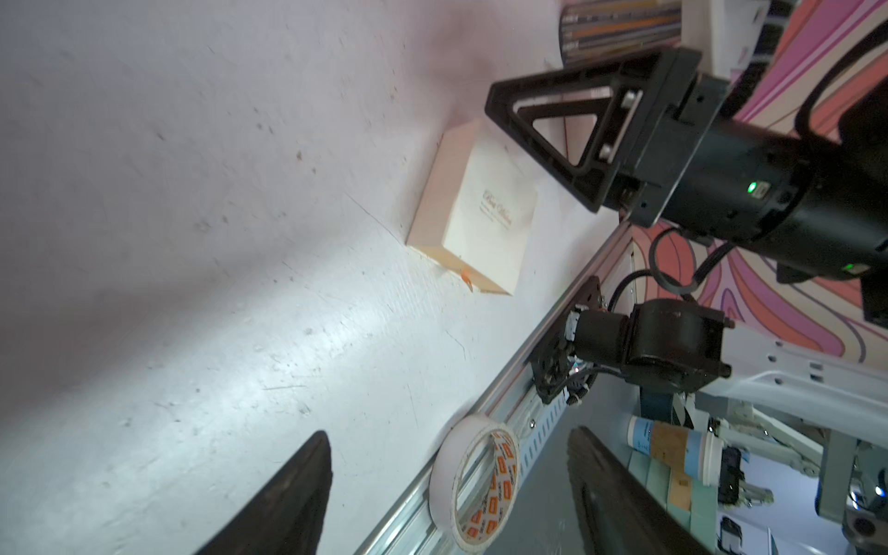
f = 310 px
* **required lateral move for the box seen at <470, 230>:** right
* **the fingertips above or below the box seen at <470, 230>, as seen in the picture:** below
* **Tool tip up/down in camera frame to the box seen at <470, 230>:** up
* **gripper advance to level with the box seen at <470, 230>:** 5.3in
